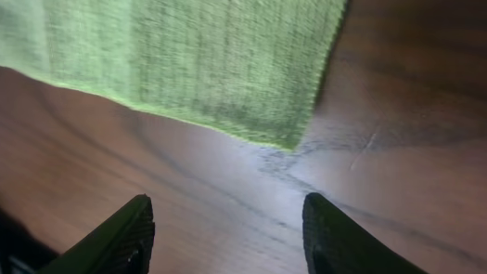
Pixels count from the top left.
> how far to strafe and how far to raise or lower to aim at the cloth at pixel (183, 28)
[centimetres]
2.1 cm left and 4.4 cm up to line up with the cloth at pixel (183, 28).
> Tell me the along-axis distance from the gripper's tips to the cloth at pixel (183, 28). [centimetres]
The cloth at pixel (183, 28) is 8.3 cm ahead.
